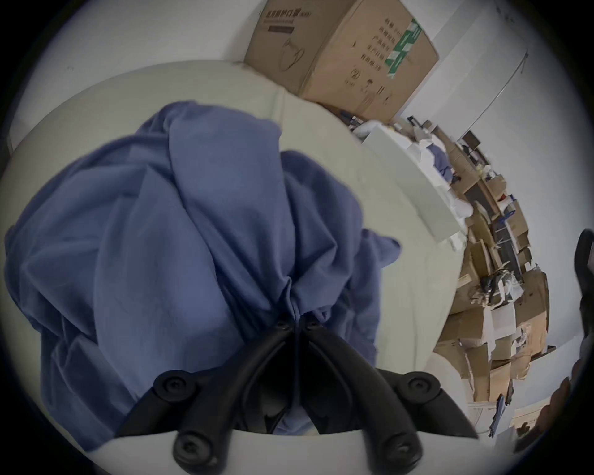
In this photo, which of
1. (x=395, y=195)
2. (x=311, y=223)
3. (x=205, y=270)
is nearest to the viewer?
(x=205, y=270)

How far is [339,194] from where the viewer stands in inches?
5.18

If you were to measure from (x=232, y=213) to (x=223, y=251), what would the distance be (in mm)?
25

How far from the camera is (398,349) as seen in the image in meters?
0.13

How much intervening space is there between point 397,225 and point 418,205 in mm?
118

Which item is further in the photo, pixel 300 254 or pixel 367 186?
pixel 367 186

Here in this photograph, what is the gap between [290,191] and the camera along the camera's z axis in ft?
0.44

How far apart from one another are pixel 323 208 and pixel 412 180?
27.9 cm

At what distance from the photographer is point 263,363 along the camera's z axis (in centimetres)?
6.0

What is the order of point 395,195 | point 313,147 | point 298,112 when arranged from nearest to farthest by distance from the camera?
point 313,147
point 395,195
point 298,112

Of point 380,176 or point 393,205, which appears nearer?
point 393,205

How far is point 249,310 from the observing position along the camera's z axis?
10.2 cm

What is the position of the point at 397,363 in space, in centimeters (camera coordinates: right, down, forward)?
(9.8, 12.3, 12.5)

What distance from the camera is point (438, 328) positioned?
170 millimetres

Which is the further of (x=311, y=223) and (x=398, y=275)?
(x=398, y=275)

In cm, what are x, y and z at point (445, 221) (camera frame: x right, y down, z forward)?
(28.3, -3.2, 25.7)

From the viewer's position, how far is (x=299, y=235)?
11.9 centimetres

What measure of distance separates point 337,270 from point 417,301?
0.481ft

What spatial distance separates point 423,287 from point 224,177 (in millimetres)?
261

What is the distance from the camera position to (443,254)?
0.879 ft

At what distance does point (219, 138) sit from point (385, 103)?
2.418 feet

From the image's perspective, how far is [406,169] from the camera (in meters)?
0.29

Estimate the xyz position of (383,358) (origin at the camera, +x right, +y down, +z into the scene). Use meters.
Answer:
(0.078, 0.110, 0.123)
